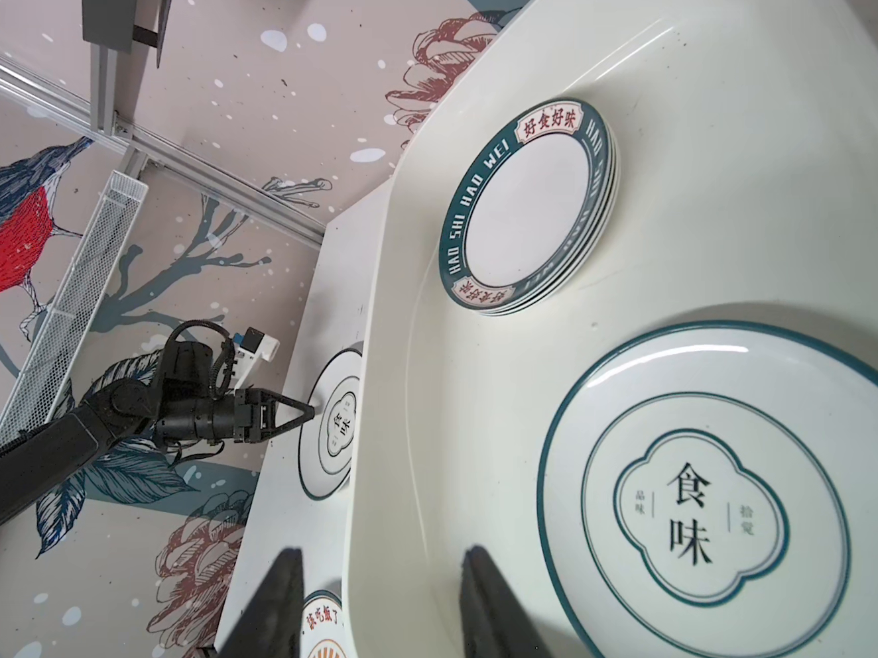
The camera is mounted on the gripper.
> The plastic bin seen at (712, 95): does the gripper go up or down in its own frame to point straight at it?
up
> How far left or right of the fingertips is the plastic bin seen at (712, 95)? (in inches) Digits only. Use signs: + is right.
+9
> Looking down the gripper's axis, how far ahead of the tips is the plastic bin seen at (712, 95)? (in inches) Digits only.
11
